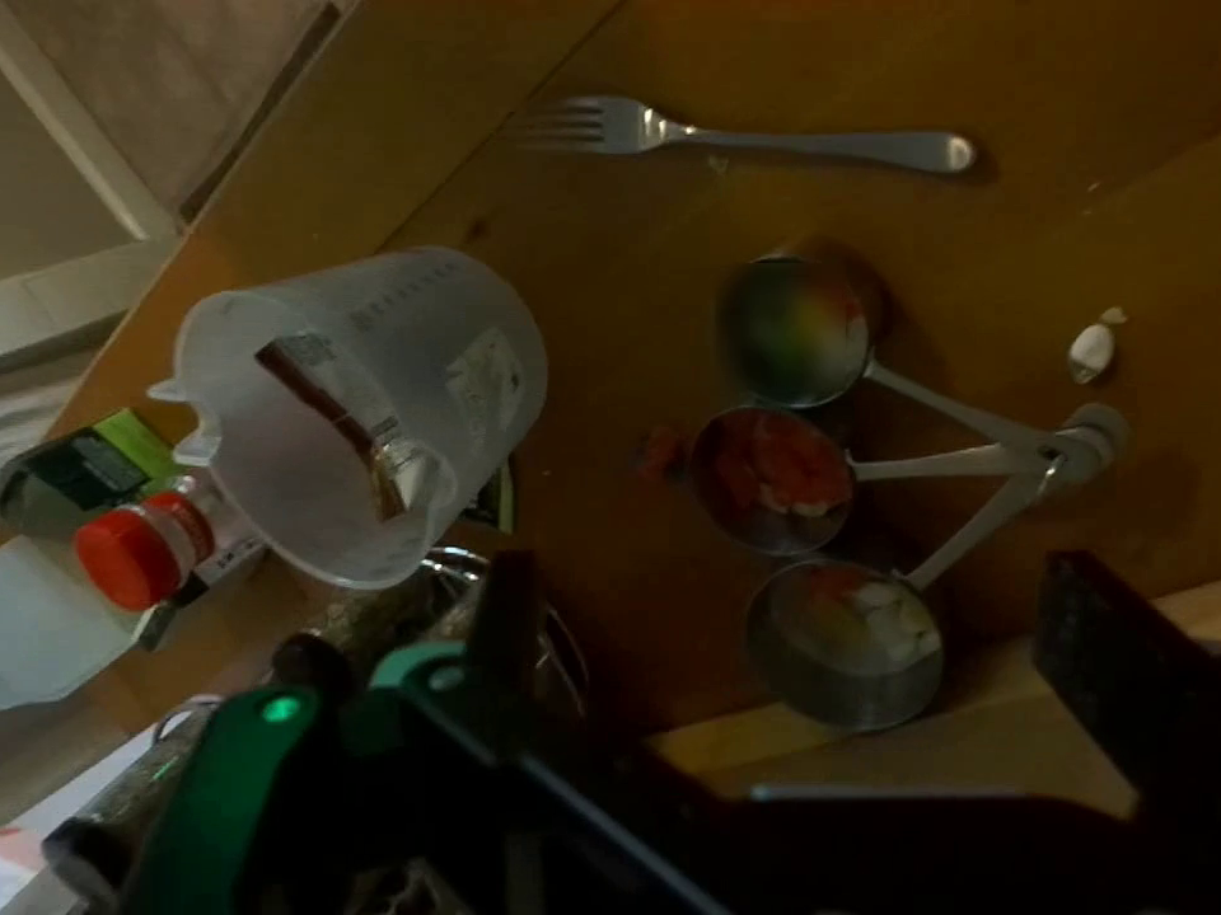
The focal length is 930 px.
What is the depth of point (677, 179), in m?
0.382
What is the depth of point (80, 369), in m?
1.485
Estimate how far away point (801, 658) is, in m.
0.451
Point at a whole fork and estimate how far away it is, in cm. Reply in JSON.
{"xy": [810, 145], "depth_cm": 34.9}
